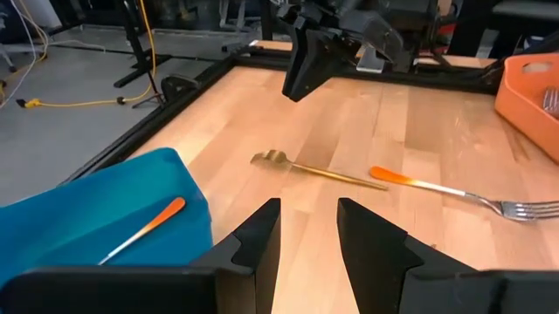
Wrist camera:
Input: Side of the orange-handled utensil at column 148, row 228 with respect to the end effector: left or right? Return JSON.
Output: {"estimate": "left"}
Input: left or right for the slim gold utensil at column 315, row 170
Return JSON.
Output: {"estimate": "right"}
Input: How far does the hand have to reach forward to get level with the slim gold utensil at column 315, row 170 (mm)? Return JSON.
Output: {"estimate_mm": 251}
